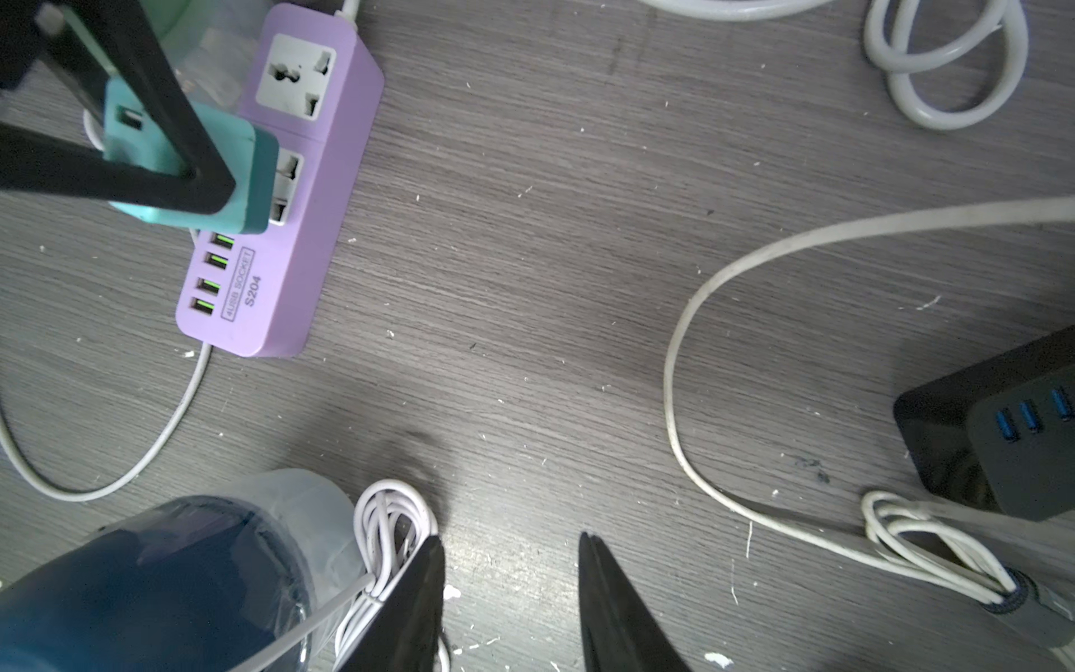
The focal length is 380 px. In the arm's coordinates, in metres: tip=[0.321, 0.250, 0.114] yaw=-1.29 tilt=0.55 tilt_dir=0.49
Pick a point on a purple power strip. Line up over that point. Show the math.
Purple power strip: at (248, 304)
Going straight down, the gripper lands at: (544, 458)
Error right in the picture ≈ -0.139 m
Error up in the picture ≈ 0.070 m
Picture right, in the arm's axes = (cos(yaw), sin(yaw)) = (cos(-1.29), sin(-1.29)) = (0.277, -0.961)
Picture up, in the arm's axes = (-sin(yaw), cos(yaw)) = (0.961, 0.277)
Move = error right * picture right + error up * picture up = -0.139 * (0.277, -0.961) + 0.070 * (0.961, 0.277) = (0.029, 0.153) m
New position = tip + move = (0.321, 0.250) + (0.029, 0.153) = (0.350, 0.403) m
Distance to move = sqrt(0.029^2 + 0.153^2) = 0.156 m
Lined up to begin with (within 0.02 m)? 0.156 >= 0.02, so no
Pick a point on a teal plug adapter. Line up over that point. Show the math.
Teal plug adapter: at (136, 143)
Going straight down, the gripper lands at: (544, 458)
Error right in the picture ≈ -0.128 m
Error up in the picture ≈ 0.110 m
Picture right, in the arm's axes = (cos(yaw), sin(yaw)) = (cos(-1.29), sin(-1.29)) = (0.277, -0.961)
Picture up, in the arm's axes = (-sin(yaw), cos(yaw)) = (0.961, 0.277)
Move = error right * picture right + error up * picture up = -0.128 * (0.277, -0.961) + 0.110 * (0.961, 0.277) = (0.070, 0.153) m
New position = tip + move = (0.321, 0.250) + (0.070, 0.153) = (0.391, 0.403) m
Distance to move = sqrt(0.070^2 + 0.153^2) = 0.168 m
Lined up to begin with (within 0.02 m)? 0.168 >= 0.02, so no
